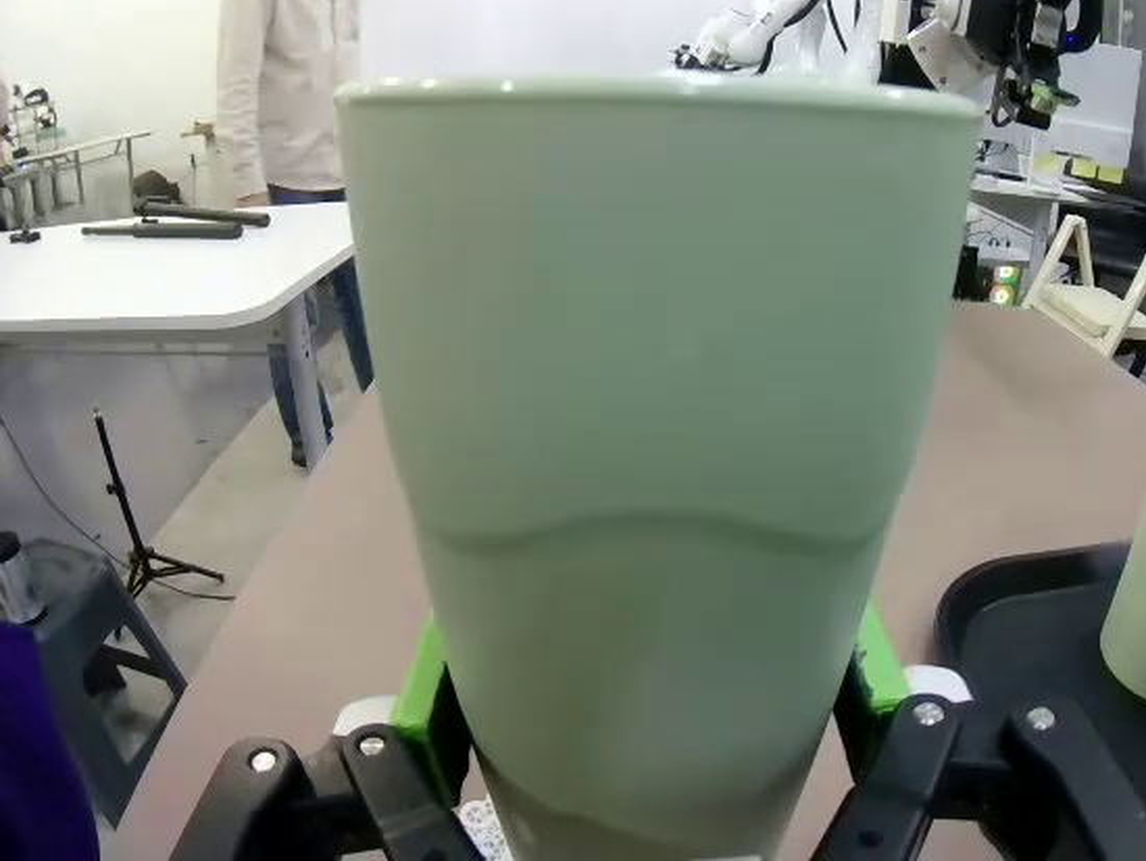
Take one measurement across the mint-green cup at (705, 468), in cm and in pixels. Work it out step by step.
True size: about 5.6 cm
Edge pixels: (396, 468), (909, 468)
Size in pixels = 909 - 396 = 513 px
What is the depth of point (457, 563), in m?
0.080
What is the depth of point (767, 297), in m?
0.063
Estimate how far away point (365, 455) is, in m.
0.402
